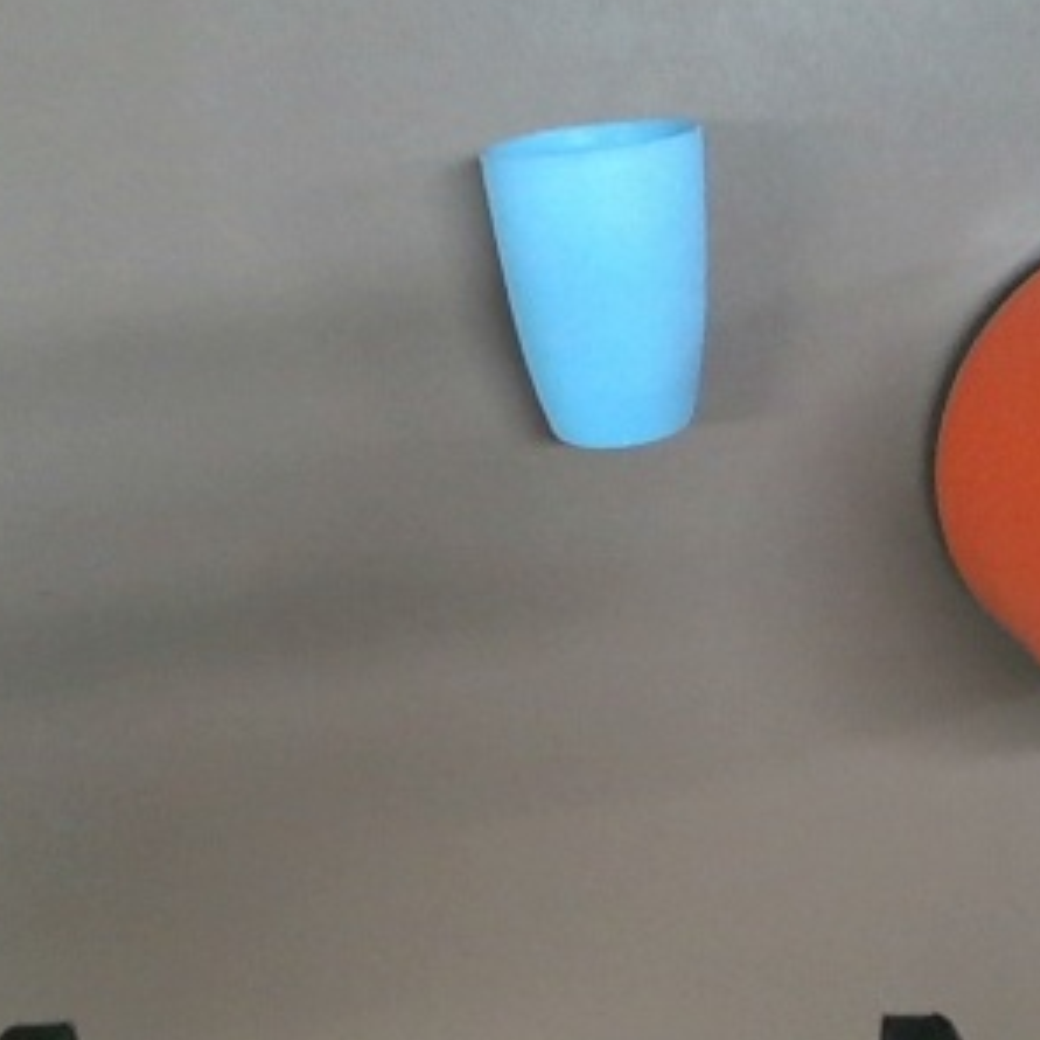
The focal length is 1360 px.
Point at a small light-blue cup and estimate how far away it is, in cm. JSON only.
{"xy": [600, 204], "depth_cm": 44.4}
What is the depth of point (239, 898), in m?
0.60
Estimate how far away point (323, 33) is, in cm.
49.3
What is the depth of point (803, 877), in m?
0.60
